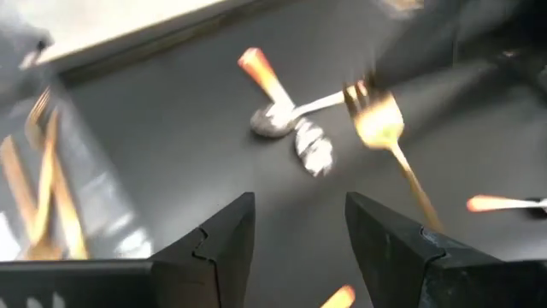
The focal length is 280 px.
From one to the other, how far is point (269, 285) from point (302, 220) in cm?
7.8

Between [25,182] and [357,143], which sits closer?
[25,182]

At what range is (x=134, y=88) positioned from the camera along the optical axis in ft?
1.084

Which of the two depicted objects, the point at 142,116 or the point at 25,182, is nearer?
the point at 25,182

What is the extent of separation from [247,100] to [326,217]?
0.178m

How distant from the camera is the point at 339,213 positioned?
0.334 m

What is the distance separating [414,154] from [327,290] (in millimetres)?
230

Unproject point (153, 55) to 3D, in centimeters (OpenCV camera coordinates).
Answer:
(-15.8, -13.1, 35.4)

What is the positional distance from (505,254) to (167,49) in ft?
1.735

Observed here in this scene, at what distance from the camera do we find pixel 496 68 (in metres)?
0.530

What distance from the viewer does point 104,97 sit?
0.317 metres

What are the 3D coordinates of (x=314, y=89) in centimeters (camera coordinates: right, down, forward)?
(5.4, -9.7, 39.7)

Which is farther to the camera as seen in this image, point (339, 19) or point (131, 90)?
point (339, 19)

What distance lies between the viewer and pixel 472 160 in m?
0.421

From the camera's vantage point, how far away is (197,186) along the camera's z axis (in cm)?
30.5

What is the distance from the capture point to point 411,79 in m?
0.130

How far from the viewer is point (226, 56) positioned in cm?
38.2
